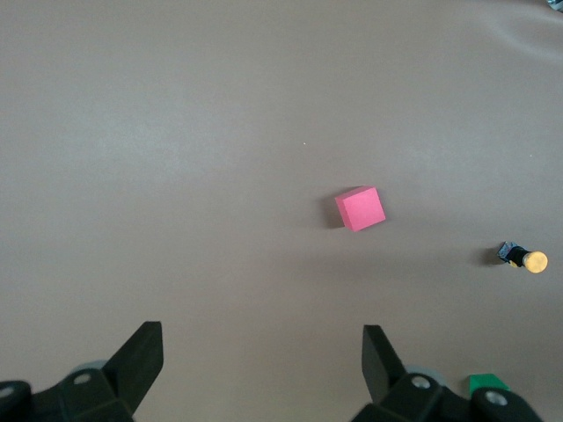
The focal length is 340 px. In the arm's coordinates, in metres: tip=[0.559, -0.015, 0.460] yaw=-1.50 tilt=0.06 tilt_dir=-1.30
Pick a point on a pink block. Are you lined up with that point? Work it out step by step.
Pink block: pixel (361, 208)
Spot straight below the gripper: (264, 229)
Error right in the picture: about 0.164 m
Error up in the picture: about 0.038 m
Picture right, in the arm's axes = (cos(yaw), sin(yaw)) = (cos(-1.50), sin(-1.50)) = (0.071, -0.997)
Picture up, in the arm's axes = (-sin(yaw), cos(yaw)) = (0.997, 0.071)
Move = error right * picture right + error up * picture up = 0.164 * (0.071, -0.997) + 0.038 * (0.997, 0.071) = (0.050, -0.161) m
New position = tip + move = (0.559, -0.015) + (0.050, -0.161) = (0.609, -0.176) m
Distance to move = sqrt(0.050^2 + (-0.161)^2) = 0.169 m
Lined up (within 0.02 m)? 0.169 >= 0.02, so no
